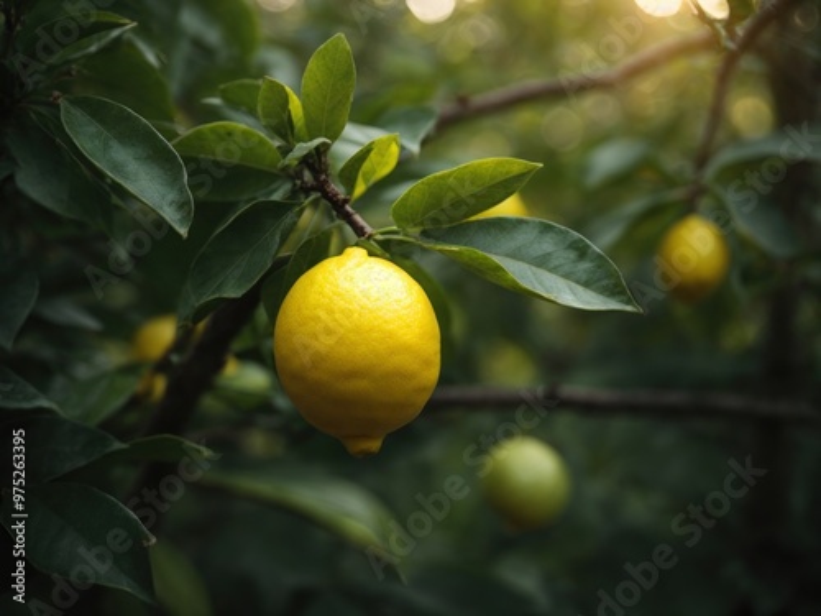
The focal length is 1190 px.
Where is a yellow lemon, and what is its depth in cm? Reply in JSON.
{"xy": [357, 349], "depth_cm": 47.1}
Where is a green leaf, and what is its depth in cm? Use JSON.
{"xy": [536, 262], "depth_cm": 48.6}
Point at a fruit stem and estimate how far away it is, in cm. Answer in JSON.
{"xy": [335, 197], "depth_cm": 50.2}
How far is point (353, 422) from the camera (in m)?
0.481
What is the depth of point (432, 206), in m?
0.494
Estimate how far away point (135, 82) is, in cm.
57.1
